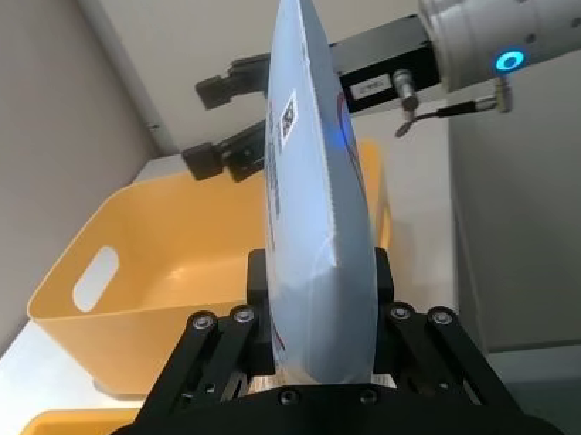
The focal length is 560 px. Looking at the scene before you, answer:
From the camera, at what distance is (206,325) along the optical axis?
15.3cm

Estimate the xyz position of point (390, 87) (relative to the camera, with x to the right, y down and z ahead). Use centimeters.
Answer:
(5.4, -7.0, 29.7)

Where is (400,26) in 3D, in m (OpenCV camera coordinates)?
(0.062, -0.108, 0.311)

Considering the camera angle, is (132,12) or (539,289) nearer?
(132,12)

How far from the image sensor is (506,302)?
3.478ft

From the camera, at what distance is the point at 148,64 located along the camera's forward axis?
878 mm

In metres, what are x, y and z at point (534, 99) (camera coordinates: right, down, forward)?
(0.359, -0.173, 0.805)

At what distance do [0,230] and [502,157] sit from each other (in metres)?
0.721

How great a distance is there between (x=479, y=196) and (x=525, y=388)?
18.68 inches

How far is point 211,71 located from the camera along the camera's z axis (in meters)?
0.870

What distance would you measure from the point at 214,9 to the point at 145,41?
0.426 feet

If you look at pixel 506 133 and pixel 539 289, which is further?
pixel 539 289

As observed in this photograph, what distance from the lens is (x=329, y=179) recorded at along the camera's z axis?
128 millimetres

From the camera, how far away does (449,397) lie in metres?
0.131

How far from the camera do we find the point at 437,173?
67.6 cm

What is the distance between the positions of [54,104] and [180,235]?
0.333 m

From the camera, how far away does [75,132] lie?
815 mm

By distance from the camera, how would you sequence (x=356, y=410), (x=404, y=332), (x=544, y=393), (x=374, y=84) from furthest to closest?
(x=544, y=393) > (x=374, y=84) > (x=404, y=332) > (x=356, y=410)

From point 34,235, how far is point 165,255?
227 mm

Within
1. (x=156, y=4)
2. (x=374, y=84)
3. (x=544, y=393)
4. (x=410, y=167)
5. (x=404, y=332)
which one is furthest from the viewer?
(x=544, y=393)

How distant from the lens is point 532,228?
0.947 m

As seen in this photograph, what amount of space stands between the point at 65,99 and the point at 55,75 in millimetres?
36

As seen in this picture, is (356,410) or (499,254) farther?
(499,254)
